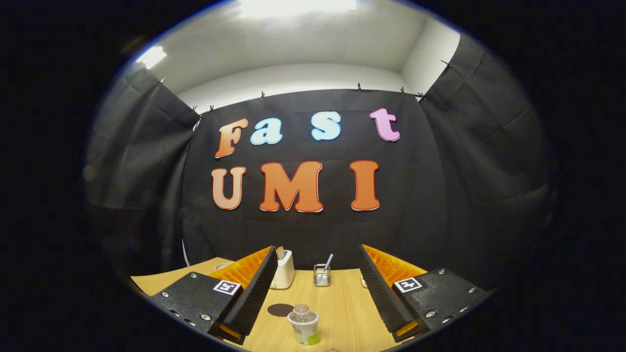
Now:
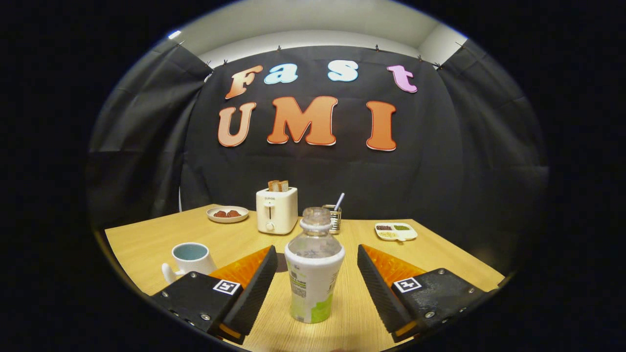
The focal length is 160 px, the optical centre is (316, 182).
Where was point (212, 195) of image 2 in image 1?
[215, 251]
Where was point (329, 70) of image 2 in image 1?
[313, 127]
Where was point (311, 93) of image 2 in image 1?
[297, 156]
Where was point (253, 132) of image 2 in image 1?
[246, 197]
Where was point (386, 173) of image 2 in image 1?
[371, 230]
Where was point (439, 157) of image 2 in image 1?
[423, 206]
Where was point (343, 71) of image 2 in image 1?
[326, 127]
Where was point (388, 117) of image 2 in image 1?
[371, 175]
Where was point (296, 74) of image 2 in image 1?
[281, 133]
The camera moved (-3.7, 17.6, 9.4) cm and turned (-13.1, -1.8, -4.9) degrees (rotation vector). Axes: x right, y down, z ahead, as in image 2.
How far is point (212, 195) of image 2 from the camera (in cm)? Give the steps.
Match in image 1: (215, 251)
Lens distortion: too large to triangulate
Depth ≈ 85.9 cm
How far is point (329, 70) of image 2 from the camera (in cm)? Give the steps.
Match in image 1: (313, 127)
Lens distortion: too large to triangulate
Depth ≈ 71.5 cm
